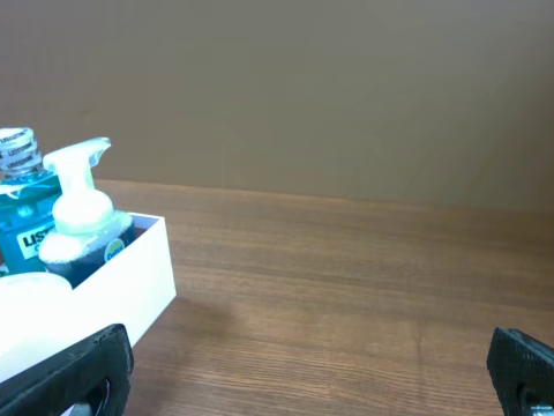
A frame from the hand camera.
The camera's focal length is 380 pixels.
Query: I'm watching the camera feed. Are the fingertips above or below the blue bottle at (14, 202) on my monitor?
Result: Below.
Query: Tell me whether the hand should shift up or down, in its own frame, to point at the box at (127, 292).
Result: Down.
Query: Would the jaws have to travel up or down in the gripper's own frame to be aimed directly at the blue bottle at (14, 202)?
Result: Down.
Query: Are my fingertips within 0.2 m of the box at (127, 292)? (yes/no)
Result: No.
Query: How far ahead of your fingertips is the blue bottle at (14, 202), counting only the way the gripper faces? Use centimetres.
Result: About 19.3 cm.
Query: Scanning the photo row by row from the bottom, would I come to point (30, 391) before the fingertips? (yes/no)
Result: Yes.
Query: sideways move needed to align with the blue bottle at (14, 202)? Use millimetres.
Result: Left 241 mm.
